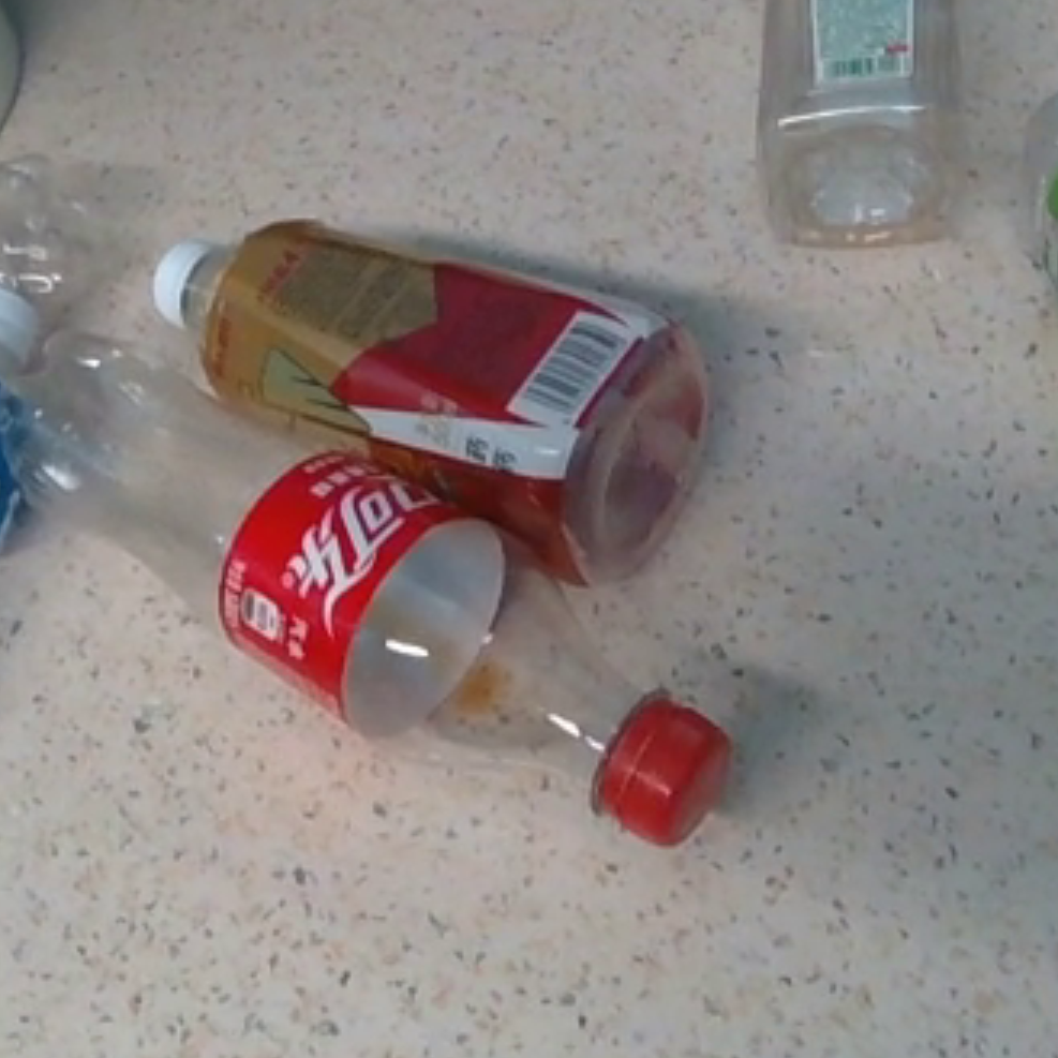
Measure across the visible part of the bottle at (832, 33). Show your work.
Real size ≈ 5.2 cm
Edges: (766, 33), (953, 33)
Apparent size = 953 − 766 = 187 px
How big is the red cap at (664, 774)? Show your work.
Real size ≈ 2.9 cm
Edges: (630, 832), (699, 716)
Apparent size = √((699 − 630)² + (832 − 716)²) = 135 px
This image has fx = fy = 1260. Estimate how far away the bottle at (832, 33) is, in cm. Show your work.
Distance from the camera = focal length × real size ÷ apparent size = 1260 × 5.2 ÷ 187 = 35.0 cm
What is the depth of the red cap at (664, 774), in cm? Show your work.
Distance from the camera = focal length × real size ÷ apparent size = 1260 × 2.9 ÷ 135 = 27.1 cm
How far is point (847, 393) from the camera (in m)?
0.360
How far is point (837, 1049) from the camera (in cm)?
26.7
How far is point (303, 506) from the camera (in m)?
0.318
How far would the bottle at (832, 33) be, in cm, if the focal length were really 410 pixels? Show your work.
Distance from the camera = focal length × real size ÷ apparent size = 410 × 5.2 ÷ 187 = 11.4 cm
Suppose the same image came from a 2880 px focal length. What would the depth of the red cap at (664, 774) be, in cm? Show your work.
Distance from the camera = focal length × real size ÷ apparent size = 2880 × 2.9 ÷ 135 = 61.9 cm
